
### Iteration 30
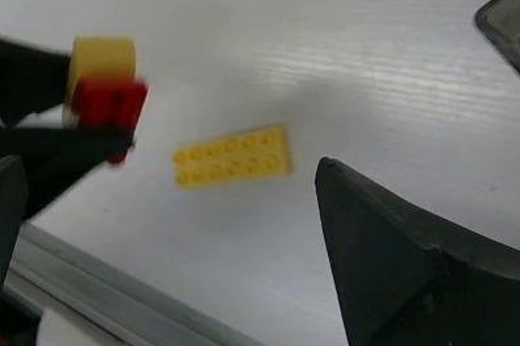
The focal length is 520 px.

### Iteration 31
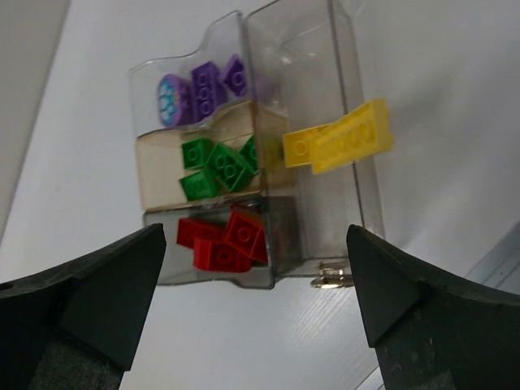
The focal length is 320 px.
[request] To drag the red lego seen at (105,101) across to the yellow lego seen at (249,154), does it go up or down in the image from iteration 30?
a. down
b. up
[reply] a.
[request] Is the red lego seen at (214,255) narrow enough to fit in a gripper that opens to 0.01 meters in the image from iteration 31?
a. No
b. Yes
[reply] a.
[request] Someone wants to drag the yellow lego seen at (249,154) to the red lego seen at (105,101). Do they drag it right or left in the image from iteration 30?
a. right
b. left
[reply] b.
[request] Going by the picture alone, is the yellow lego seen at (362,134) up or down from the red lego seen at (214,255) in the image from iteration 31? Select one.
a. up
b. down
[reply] a.
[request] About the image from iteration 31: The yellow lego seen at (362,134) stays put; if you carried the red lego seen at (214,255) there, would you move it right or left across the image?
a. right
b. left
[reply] a.
